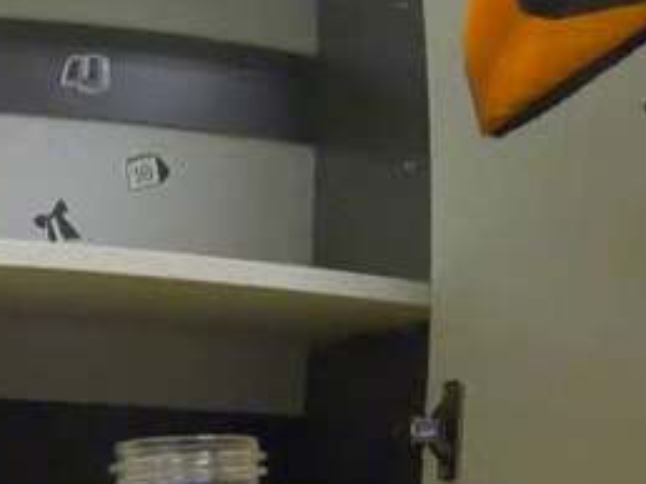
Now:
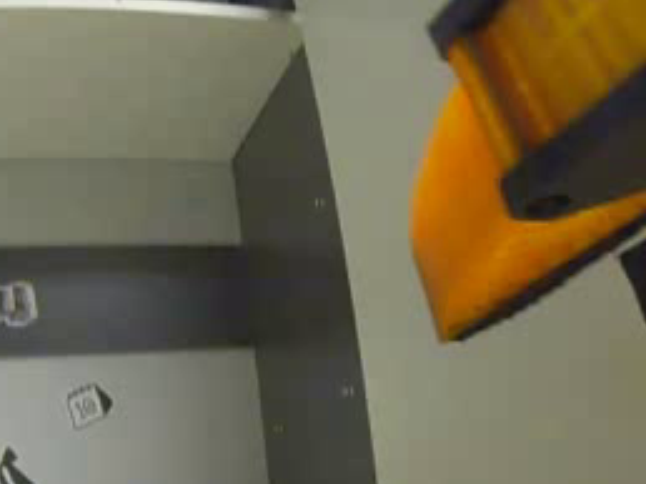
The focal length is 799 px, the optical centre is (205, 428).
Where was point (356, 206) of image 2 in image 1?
[440, 0]
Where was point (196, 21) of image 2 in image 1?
out of view
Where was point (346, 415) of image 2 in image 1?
[400, 197]
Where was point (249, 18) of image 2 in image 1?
out of view
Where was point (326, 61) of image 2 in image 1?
out of view
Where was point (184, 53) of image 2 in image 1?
out of view
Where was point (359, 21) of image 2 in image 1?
out of view
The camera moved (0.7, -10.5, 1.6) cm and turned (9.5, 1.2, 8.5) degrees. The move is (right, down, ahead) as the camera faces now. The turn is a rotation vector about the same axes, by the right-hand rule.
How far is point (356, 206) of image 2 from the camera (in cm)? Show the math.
In image 1: (440, 0)
Lens distortion: too large to triangulate
Estimated depth ≈ 48.8 cm
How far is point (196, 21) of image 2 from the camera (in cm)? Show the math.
In image 1: out of view, so can't triangulate
Estimated depth ≈ 55.8 cm
